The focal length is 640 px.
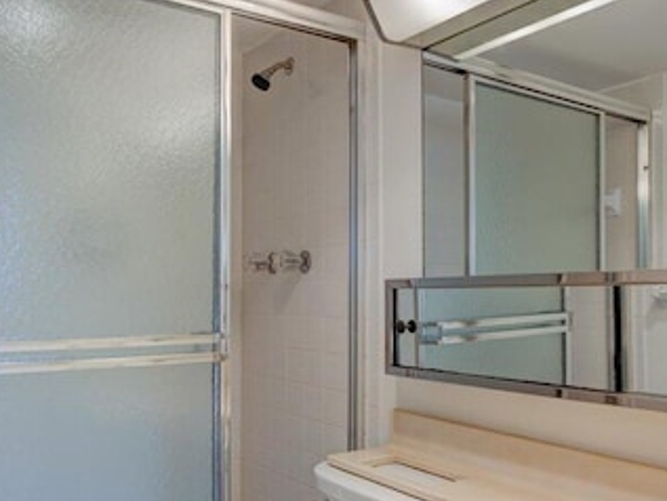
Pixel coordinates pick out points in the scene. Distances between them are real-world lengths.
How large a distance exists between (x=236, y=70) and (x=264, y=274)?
2.67 feet

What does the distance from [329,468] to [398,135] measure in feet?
3.15

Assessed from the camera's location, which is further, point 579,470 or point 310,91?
point 310,91

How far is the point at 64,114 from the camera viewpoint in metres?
1.51

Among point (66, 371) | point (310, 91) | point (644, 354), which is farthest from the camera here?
point (310, 91)

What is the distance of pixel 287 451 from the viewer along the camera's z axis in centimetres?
222

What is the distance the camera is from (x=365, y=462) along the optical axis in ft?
5.25

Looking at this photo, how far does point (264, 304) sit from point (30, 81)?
118 cm

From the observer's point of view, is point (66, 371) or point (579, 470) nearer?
point (579, 470)

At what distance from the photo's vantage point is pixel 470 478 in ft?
4.71

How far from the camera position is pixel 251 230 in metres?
2.52

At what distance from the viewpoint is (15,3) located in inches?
58.5

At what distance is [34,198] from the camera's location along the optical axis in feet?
4.80

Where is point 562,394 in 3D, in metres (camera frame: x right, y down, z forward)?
(0.49, 0.31, 1.34)

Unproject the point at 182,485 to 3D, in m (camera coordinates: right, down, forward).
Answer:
(-0.40, 0.62, 1.62)

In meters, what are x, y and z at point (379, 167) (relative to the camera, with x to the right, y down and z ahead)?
(0.14, -0.24, 1.91)

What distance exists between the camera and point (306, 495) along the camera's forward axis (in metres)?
2.10

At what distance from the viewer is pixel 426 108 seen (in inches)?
72.9

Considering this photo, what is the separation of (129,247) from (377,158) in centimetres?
77

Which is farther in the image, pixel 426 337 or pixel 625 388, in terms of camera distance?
pixel 426 337

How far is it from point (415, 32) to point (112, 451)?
1.31m

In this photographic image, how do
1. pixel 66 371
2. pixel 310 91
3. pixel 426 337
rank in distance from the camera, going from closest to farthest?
1. pixel 66 371
2. pixel 426 337
3. pixel 310 91

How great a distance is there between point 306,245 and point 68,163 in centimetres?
86
